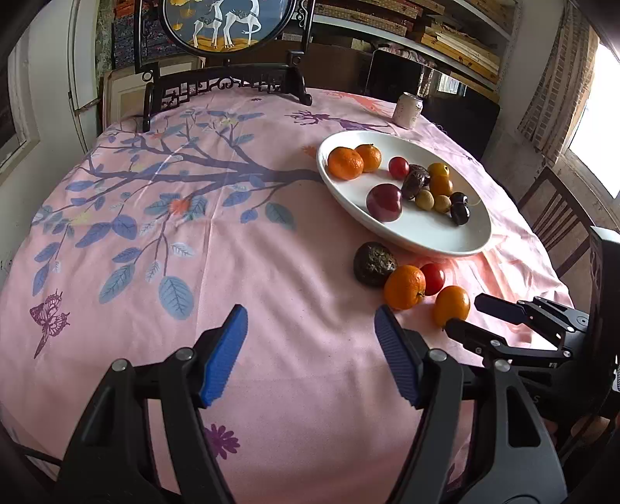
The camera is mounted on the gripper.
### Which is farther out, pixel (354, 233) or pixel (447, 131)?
The farther one is pixel (447, 131).

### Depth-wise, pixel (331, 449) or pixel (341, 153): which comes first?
Pixel (331, 449) is in front.

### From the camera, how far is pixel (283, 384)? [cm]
It's 14.0 centimeters away.

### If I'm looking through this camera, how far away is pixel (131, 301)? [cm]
15.1 centimeters, roughly.

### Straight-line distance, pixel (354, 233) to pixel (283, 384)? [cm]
15.9 centimeters

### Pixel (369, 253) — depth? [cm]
Its depth is about 20.0 centimeters.

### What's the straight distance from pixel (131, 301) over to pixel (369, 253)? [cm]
That's roughly 20.6 centimeters.

